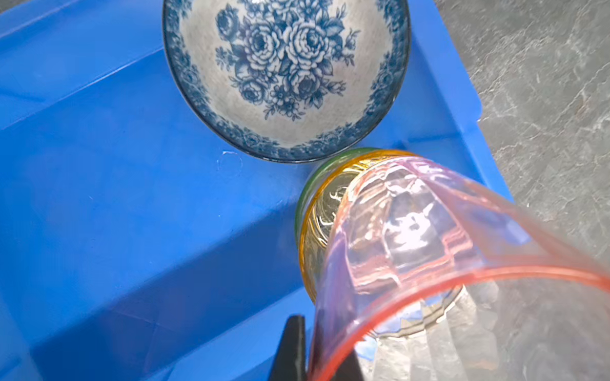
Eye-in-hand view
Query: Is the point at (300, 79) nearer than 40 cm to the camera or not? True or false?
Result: true
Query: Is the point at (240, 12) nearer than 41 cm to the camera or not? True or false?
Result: true
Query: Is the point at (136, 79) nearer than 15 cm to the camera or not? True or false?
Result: false
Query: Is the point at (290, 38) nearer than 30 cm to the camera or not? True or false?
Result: true
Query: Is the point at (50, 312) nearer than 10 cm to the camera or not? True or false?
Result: false
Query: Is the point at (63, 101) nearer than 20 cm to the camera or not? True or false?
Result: false
